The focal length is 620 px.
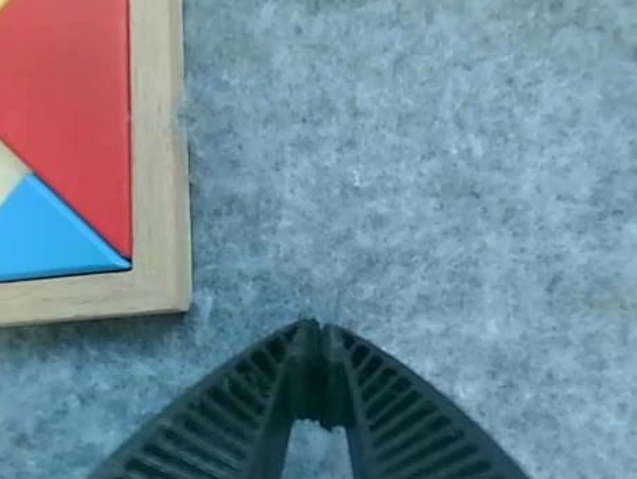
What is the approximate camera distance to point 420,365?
13.4 cm

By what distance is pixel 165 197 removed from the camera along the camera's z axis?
0.467 ft

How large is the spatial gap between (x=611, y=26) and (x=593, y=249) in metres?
0.051

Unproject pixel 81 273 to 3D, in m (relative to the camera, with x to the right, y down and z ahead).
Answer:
(-0.053, 0.008, 0.145)

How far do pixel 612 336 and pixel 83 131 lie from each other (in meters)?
0.126

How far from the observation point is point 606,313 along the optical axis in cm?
12.9

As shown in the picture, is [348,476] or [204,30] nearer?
[348,476]

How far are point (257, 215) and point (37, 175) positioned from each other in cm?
5.2

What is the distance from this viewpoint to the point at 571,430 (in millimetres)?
127

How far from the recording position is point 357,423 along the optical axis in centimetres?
9.8

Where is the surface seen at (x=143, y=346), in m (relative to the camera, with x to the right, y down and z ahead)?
(-0.040, 0.024, 0.147)

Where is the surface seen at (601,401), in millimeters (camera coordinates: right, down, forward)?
(59, 34, 127)

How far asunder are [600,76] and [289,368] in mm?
93

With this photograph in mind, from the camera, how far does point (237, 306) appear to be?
0.473 feet

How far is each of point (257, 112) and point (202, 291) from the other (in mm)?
44

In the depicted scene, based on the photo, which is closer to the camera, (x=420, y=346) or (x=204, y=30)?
(x=420, y=346)

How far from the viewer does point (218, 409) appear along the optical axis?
10.0 centimetres

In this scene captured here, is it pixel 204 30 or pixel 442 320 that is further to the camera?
pixel 204 30

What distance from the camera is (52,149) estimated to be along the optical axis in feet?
0.486

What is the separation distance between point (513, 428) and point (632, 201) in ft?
0.180

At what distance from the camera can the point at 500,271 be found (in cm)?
13.4
